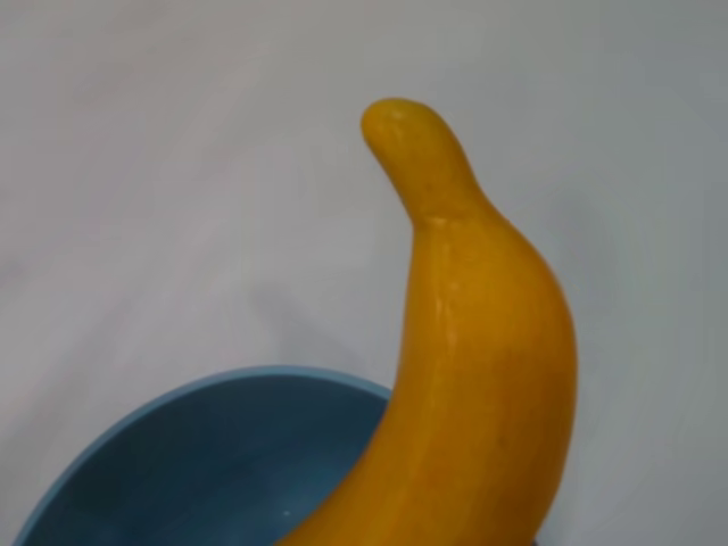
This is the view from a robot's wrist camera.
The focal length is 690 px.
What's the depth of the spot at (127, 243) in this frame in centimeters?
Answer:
Somewhere near 34.8 cm.
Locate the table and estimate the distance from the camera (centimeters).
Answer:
(172, 171), 36.6 cm
